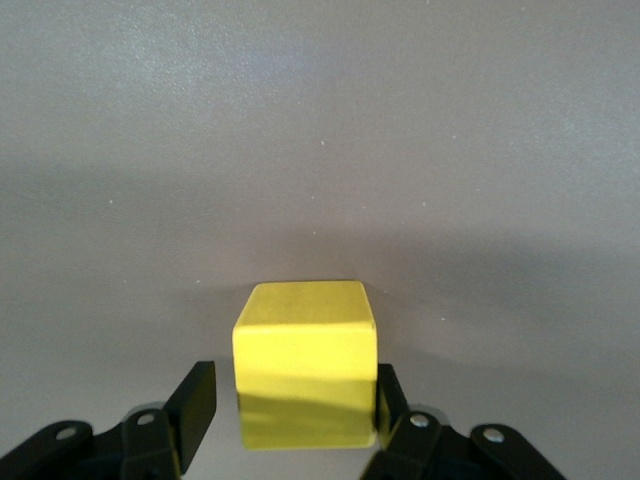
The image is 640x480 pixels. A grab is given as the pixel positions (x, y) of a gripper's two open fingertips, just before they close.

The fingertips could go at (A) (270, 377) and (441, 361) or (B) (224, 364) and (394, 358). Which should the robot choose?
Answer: B

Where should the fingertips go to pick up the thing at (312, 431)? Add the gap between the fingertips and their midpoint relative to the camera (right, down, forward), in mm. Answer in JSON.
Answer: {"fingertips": [[227, 353], [398, 345]], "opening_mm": 72, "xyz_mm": [-4, 45, 162]}

